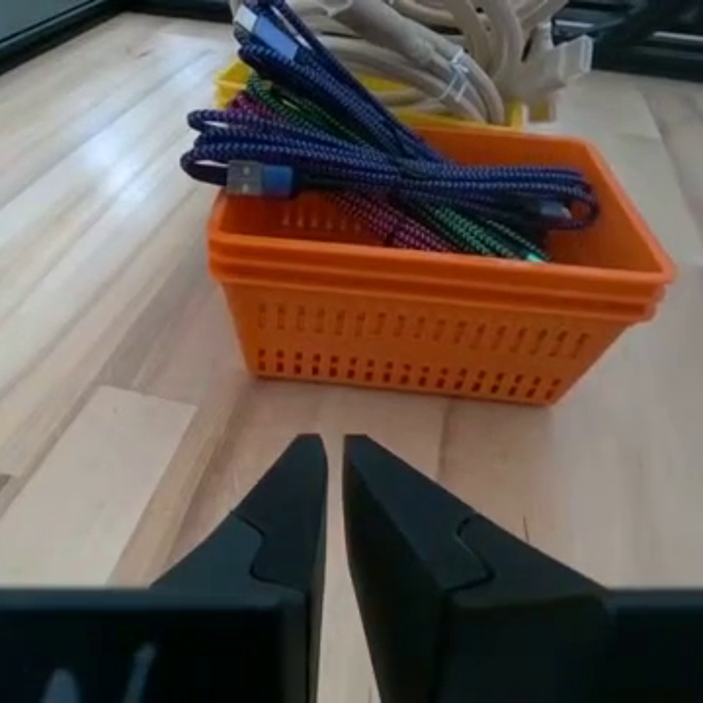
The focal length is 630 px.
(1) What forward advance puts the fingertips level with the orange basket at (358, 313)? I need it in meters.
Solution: 0.118
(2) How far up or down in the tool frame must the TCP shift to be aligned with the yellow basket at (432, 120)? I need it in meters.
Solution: up 0.059
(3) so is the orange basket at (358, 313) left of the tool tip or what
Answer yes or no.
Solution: No.
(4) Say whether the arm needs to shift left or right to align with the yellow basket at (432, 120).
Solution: right
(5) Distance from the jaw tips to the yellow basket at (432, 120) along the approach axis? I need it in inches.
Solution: 8.1
